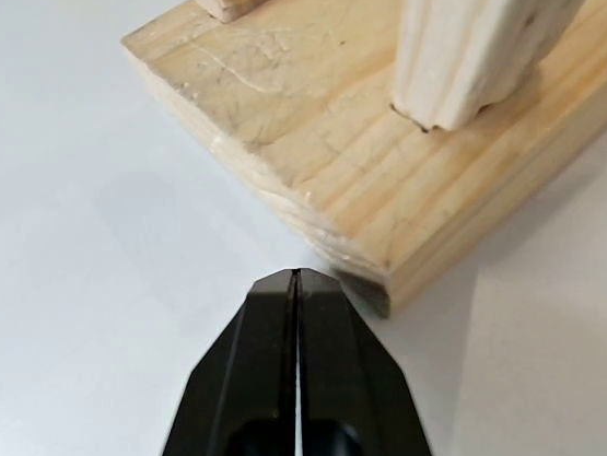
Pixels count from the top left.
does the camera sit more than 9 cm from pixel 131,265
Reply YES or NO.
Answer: YES.
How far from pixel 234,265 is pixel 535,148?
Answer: Roughly 9.3 cm.
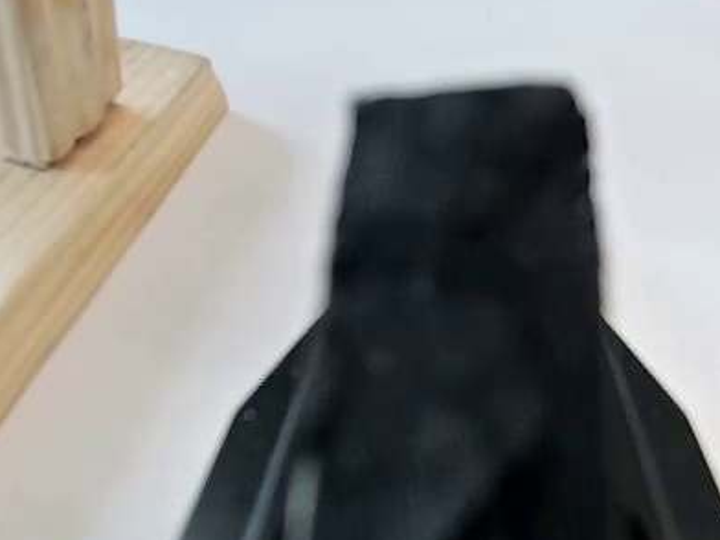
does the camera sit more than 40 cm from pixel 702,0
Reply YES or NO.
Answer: NO.
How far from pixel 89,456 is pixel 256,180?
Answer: Roughly 10.2 cm.
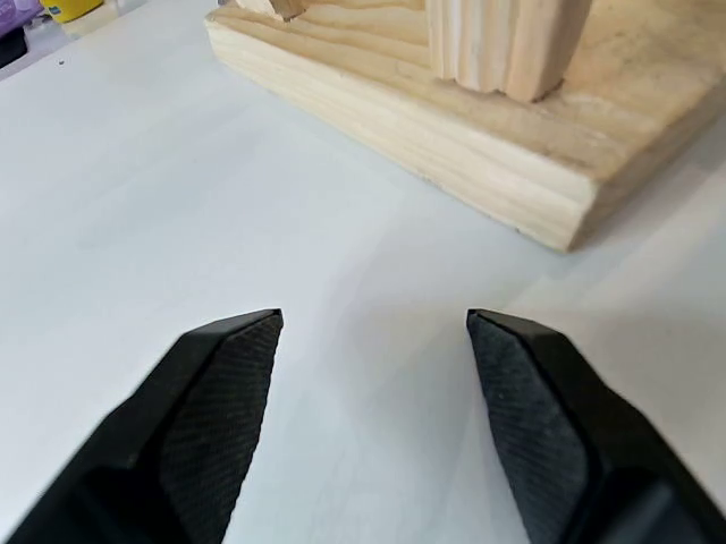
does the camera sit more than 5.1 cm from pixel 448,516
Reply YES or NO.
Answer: YES.
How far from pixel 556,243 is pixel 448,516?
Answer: Roughly 8.6 cm.
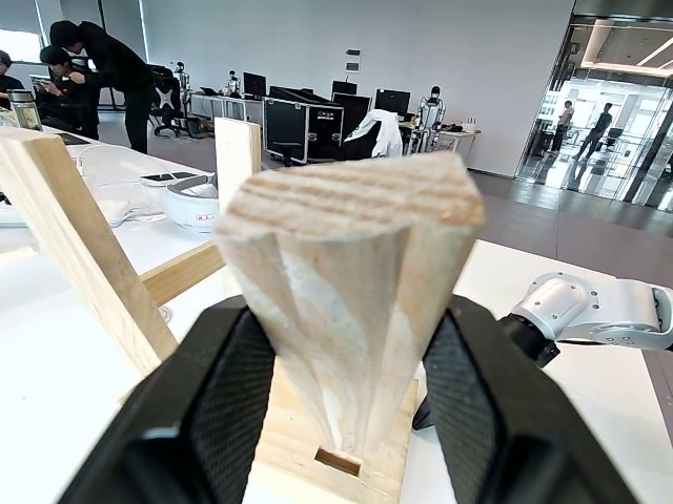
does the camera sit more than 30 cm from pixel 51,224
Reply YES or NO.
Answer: NO.
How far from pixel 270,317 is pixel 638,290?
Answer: Roughly 35.5 cm.
